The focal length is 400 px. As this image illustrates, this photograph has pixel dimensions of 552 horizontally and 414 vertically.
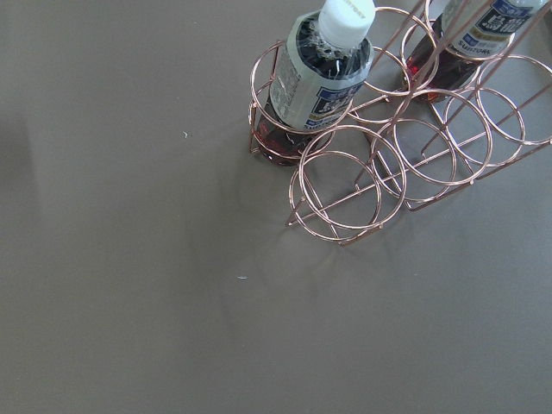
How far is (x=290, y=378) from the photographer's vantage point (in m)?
0.38

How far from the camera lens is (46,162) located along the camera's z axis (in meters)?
0.41

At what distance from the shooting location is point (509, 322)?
419 millimetres

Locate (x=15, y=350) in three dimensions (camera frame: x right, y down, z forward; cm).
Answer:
(-23.8, 12.9, 36.3)

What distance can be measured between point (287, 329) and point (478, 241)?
0.23 meters

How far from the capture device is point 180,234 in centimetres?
40.4

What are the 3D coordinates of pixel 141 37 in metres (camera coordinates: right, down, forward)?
(-0.152, -0.192, 0.449)

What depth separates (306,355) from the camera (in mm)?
390

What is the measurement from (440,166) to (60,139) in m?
0.41

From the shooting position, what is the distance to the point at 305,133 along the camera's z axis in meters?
0.32

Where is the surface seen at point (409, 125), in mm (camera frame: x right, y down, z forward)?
(152, -96, 460)

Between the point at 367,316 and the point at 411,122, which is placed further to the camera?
the point at 411,122

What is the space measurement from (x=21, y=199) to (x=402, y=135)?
0.41m

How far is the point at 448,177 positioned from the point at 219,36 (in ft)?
1.00

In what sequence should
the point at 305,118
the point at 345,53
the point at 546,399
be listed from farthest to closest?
1. the point at 546,399
2. the point at 305,118
3. the point at 345,53

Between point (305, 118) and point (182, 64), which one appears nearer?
point (305, 118)

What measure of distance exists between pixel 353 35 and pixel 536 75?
15.36 inches

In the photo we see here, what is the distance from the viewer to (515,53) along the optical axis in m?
0.50

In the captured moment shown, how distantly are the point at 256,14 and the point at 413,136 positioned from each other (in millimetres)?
233

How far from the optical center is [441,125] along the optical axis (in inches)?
18.17

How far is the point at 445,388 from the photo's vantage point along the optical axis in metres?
0.40

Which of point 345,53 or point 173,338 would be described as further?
point 173,338

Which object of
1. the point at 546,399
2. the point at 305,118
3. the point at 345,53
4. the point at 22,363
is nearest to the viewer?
the point at 345,53
